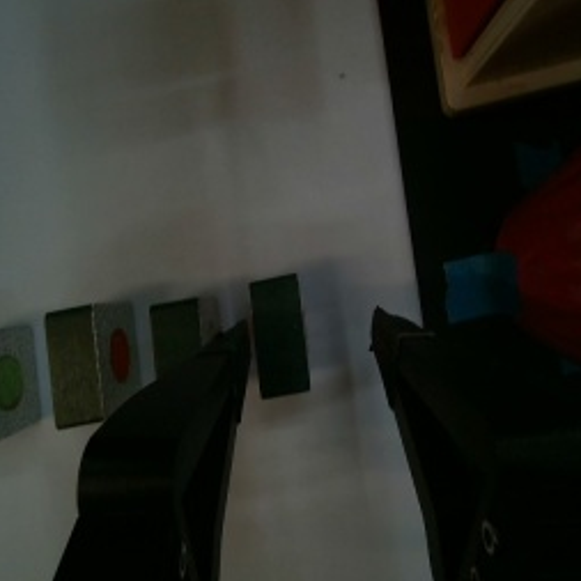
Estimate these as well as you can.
* **pixel [384, 159] camera distance:** 184 mm
* **range to pixel [152, 40]:** 184 mm
* **point-to-point distance pixel [152, 40]–pixel [375, 513]:** 215 mm
* **pixel [354, 439] z distance from camera:** 183 mm
* **distance from camera to pixel [150, 67]:** 185 mm
* **pixel [281, 65] camera range:** 184 mm
